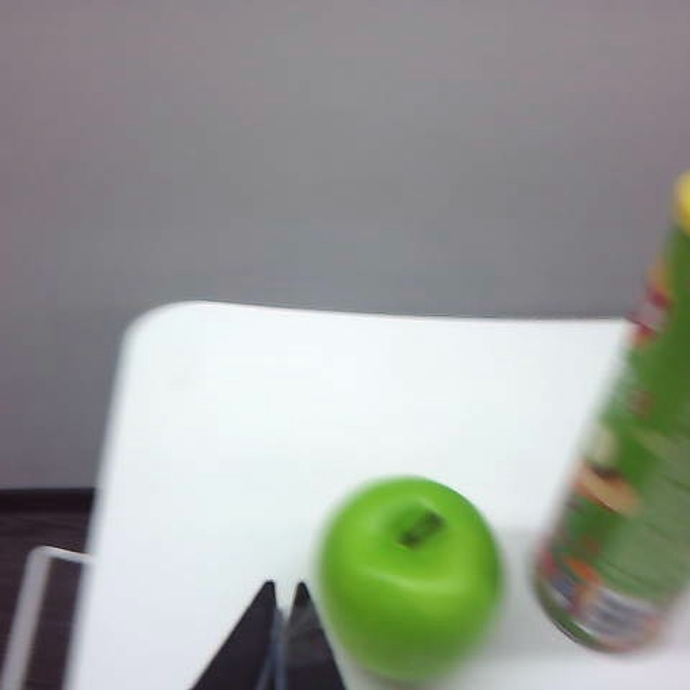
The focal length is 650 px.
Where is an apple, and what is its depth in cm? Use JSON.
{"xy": [411, 567], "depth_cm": 25.5}
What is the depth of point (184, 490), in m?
0.36
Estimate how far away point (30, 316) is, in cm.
89.2
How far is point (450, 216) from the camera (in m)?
0.86
